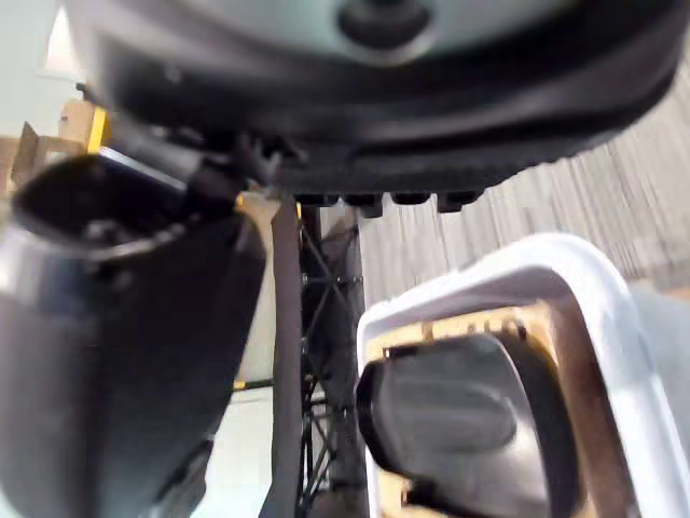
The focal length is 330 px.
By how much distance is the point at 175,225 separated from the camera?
5.5 cm

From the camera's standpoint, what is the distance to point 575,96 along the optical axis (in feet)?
0.154

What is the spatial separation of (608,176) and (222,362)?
84.6 cm

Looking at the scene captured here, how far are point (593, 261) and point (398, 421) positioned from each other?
0.800 feet

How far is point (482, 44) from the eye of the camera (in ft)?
0.139

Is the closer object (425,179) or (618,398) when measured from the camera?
(425,179)

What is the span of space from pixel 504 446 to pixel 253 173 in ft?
0.881

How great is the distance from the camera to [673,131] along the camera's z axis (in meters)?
0.572

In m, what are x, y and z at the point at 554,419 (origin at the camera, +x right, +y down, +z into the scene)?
(0.138, 0.105, 0.224)

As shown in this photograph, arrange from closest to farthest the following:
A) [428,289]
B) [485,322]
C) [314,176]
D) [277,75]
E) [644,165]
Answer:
[277,75], [314,176], [485,322], [428,289], [644,165]

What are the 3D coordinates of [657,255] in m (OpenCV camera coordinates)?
(0.567, -0.021, 0.603)

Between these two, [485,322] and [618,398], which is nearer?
[618,398]

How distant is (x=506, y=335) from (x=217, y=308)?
238 mm

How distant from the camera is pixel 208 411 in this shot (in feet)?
0.242

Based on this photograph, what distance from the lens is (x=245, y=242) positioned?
2.70 inches

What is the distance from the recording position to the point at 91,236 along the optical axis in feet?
0.157

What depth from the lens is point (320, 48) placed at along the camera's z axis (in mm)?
43

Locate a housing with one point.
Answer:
(464, 422)
